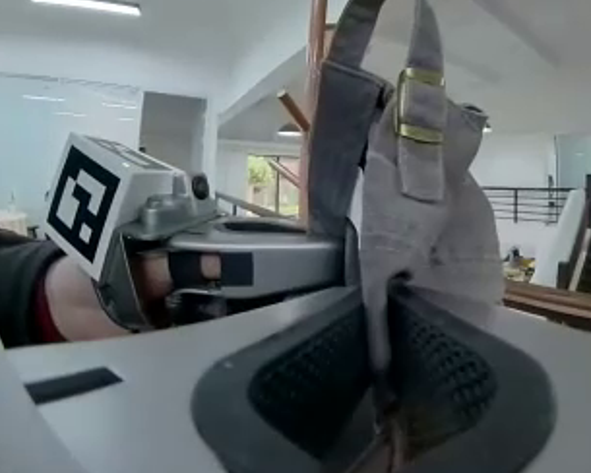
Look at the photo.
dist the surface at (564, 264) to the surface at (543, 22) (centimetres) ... 375
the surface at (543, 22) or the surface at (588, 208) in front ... surface at (543, 22)
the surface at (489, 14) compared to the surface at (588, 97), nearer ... surface at (489, 14)
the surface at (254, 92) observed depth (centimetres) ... 281
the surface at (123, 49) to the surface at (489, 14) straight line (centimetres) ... 506
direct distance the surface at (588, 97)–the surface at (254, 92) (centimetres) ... 610
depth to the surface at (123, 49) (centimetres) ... 327
